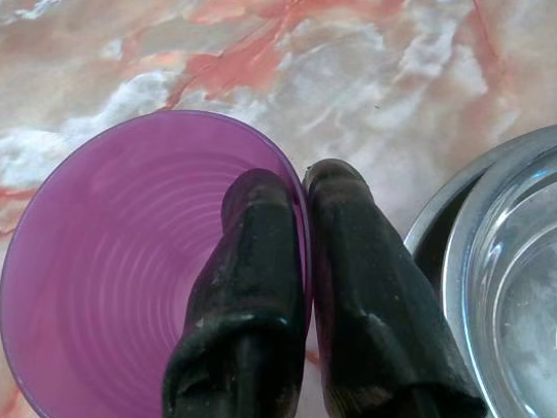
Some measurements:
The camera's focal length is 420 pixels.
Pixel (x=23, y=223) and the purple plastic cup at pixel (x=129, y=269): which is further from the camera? the purple plastic cup at pixel (x=129, y=269)
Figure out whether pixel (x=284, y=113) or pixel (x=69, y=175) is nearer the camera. pixel (x=69, y=175)
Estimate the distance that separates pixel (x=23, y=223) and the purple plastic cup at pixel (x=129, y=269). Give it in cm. 3.3 centimetres
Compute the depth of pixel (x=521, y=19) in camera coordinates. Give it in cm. 23.9 centimetres
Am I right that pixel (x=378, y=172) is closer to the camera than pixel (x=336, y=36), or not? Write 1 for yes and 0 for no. 1
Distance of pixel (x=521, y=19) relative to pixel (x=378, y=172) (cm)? 13.4 centimetres
